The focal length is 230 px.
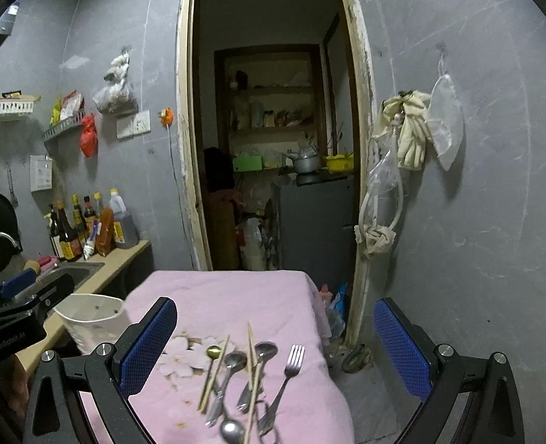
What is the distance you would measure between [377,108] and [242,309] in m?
0.847

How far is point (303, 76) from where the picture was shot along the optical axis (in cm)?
184.7

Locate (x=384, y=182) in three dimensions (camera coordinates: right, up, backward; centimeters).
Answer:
(37.9, 13.8, -72.7)

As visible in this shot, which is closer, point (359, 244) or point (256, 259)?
point (359, 244)

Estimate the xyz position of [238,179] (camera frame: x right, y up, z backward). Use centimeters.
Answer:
(-31.5, 39.4, -212.2)

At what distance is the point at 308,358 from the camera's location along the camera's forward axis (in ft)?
1.157

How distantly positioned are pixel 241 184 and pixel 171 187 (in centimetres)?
128.3

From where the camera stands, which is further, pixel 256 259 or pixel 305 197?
pixel 256 259

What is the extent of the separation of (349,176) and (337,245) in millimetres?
419

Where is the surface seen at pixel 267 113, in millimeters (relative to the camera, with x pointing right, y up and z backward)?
(-52, 1007, -2002)

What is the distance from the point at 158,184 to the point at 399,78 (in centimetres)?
104.6

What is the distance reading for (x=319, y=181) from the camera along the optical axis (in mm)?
1267

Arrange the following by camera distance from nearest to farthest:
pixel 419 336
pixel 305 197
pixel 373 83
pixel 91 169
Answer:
1. pixel 419 336
2. pixel 373 83
3. pixel 91 169
4. pixel 305 197

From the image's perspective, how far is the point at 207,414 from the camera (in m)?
0.238

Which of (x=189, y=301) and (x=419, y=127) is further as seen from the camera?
(x=419, y=127)

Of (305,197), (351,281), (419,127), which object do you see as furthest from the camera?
(305,197)

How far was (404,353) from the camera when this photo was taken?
69 millimetres

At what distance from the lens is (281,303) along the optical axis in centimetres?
51.2

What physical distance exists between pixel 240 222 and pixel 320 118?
1.168 metres

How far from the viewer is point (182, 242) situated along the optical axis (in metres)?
0.943

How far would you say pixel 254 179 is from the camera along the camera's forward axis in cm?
213.2

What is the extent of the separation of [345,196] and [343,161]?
0.720 feet

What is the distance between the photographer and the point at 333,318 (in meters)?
1.196
